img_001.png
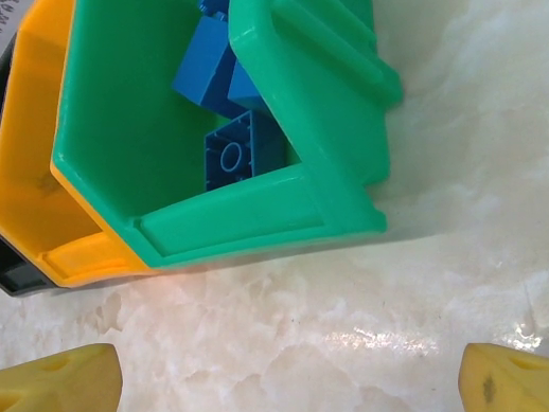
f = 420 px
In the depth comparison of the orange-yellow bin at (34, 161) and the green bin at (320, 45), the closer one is the green bin.
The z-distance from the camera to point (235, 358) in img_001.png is 7.7 inches.
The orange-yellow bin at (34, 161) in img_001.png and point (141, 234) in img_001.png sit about 5.7 inches from each other.
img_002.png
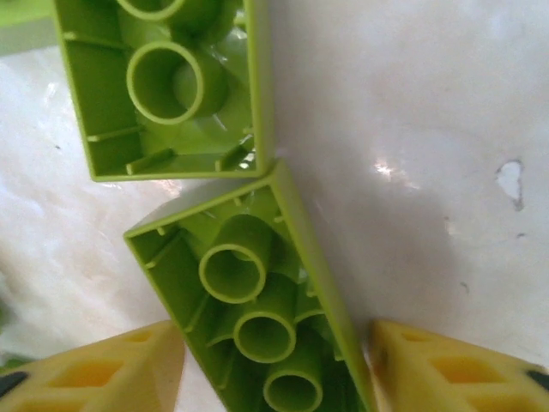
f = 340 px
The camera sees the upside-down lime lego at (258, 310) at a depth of 2.7 inches.
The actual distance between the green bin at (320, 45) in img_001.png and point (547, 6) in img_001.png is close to 2.9 inches.
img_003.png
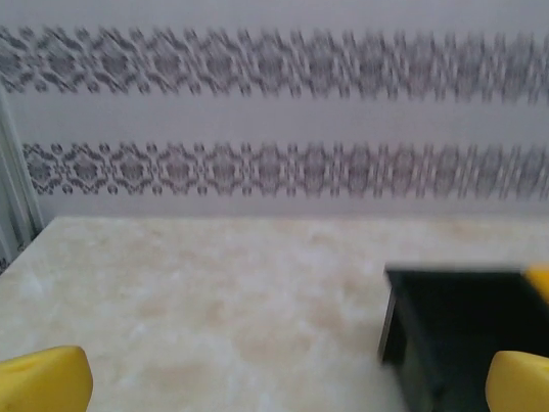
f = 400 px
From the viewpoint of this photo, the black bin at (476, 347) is 13.8 inches away.
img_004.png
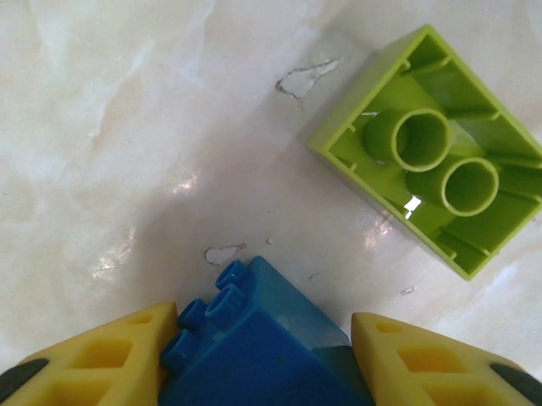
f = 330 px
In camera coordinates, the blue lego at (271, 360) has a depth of 2.7 inches.
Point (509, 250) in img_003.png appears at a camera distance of 19.8 inches.
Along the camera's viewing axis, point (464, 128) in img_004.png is 3.4 inches out.
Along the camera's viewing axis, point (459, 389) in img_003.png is 12.3 inches out.
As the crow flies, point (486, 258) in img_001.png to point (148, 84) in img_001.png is 6.5 inches.
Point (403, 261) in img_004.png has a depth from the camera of 3.9 inches.
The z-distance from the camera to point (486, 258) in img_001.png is 4.9 inches.
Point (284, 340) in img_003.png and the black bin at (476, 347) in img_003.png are 6.8 inches apart.
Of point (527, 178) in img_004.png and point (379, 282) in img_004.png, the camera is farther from point (379, 282) in img_004.png.
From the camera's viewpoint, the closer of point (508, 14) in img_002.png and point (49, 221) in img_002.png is point (508, 14) in img_002.png.
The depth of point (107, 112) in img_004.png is 3.3 inches.
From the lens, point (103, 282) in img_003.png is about 17.1 inches away.
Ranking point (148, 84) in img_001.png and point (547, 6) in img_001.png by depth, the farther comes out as point (148, 84) in img_001.png.
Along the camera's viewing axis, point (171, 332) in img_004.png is 3.2 inches out.
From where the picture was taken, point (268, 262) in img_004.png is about 3.8 inches away.
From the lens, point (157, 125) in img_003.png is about 19.9 inches away.
